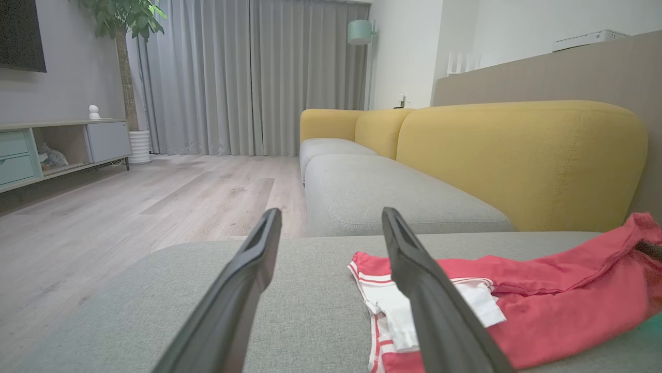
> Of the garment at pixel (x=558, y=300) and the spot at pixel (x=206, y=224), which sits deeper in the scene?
The spot at pixel (x=206, y=224).
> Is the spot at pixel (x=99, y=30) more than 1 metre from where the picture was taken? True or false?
True.
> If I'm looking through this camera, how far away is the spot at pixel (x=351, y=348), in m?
0.241 metres.
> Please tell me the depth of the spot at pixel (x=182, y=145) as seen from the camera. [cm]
337.5 centimetres.
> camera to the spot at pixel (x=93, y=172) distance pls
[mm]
2318 millimetres.
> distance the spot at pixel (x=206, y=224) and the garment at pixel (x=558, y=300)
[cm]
145.7 centimetres.
